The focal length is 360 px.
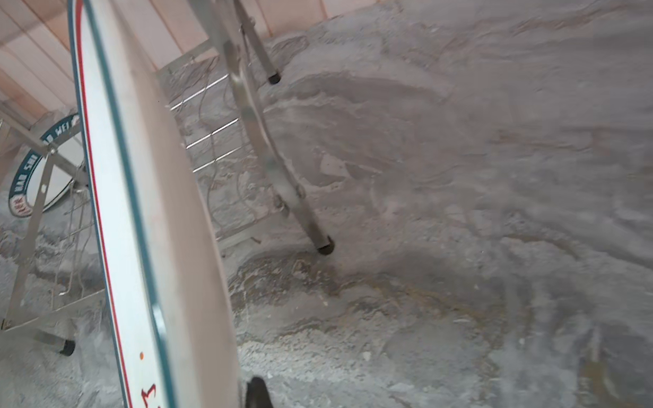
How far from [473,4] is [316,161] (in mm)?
219

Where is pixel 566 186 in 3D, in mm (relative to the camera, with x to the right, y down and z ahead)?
(161, -12, 304)

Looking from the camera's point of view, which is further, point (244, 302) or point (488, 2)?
point (488, 2)

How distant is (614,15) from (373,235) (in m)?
0.255

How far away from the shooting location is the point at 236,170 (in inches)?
16.05

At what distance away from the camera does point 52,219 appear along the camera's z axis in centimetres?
48.7

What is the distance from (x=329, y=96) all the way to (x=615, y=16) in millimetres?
234

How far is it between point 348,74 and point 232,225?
20.7 centimetres

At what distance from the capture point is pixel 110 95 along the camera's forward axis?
0.062 meters

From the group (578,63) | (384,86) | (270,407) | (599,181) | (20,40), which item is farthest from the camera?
(20,40)

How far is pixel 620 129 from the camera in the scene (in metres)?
0.314

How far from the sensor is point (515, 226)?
300 mm

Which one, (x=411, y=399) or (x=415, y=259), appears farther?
(x=415, y=259)

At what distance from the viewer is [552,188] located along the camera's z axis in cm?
30.6

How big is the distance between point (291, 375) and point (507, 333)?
0.493 ft

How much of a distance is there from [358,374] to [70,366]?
320 millimetres

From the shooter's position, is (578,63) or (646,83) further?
(578,63)

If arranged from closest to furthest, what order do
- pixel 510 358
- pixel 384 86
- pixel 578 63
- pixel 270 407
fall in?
pixel 270 407, pixel 510 358, pixel 578 63, pixel 384 86

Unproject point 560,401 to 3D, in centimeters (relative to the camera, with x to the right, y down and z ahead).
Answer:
(12.7, 10.5, 24.7)

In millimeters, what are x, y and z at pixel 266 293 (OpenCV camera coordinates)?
(-57, 76, 325)

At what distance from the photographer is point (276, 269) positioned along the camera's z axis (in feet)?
1.095

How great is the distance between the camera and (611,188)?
0.297 meters

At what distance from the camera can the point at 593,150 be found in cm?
31.1
